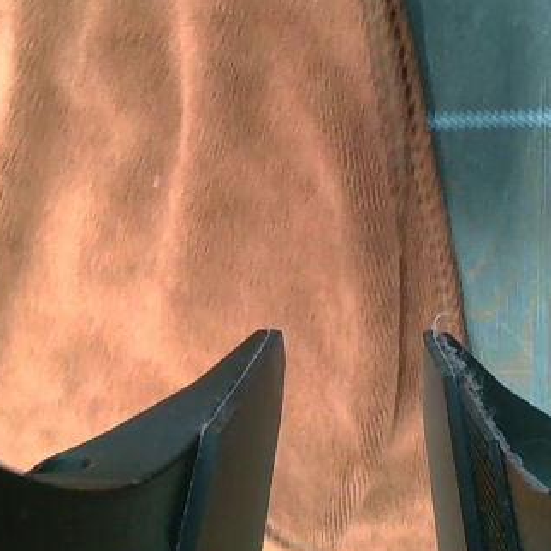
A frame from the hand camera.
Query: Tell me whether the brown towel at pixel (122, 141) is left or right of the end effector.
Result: left
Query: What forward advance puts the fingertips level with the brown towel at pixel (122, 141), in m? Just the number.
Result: 0.071
